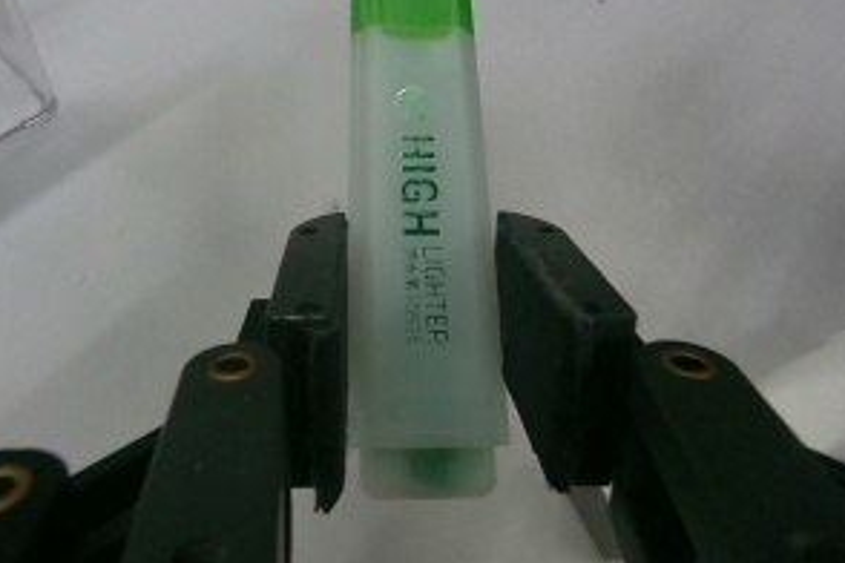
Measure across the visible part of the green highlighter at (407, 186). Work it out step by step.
Physical span ≈ 2.0 cm
Edge pixels: (352, 186), (487, 186)
Span in pixels = 487 - 352 = 135 px
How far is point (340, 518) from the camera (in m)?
0.140
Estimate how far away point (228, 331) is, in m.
0.160
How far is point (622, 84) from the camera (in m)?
0.230
